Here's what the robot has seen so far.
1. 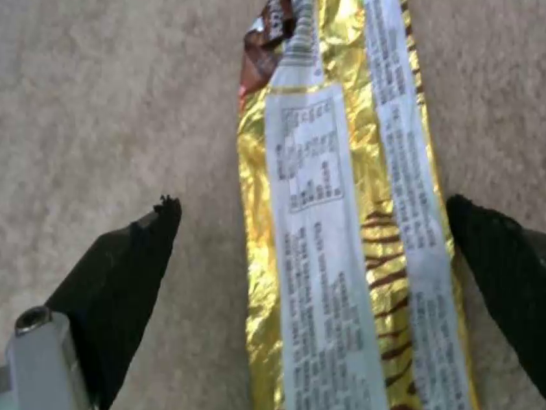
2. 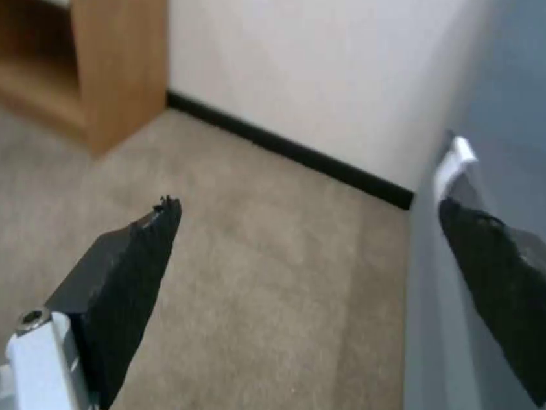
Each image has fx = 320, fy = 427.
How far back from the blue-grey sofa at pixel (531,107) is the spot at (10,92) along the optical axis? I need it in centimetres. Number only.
26
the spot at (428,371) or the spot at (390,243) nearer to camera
spot at (428,371)
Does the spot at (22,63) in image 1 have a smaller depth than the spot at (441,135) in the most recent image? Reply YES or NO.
YES
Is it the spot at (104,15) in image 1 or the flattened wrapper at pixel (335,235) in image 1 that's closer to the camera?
flattened wrapper at pixel (335,235) in image 1
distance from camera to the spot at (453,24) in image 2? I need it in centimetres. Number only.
74
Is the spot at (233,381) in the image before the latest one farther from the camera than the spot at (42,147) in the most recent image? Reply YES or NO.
NO
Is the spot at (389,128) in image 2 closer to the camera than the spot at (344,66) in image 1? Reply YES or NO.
NO
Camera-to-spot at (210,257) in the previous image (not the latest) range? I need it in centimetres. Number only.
14
